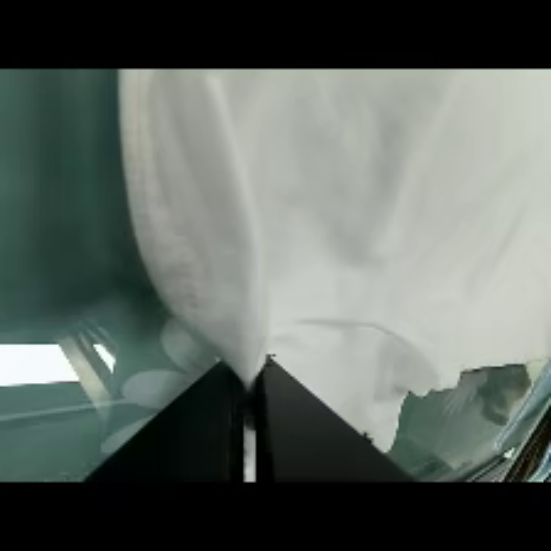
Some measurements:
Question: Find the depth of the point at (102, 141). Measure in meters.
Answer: The point at (102, 141) sits about 0.131 m away.

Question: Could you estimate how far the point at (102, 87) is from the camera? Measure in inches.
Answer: I'd say 4.9 in.

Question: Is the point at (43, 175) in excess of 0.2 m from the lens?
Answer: no

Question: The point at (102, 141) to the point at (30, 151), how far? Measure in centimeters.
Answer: They're about 1.6 cm apart.

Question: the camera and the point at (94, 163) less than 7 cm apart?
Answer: no

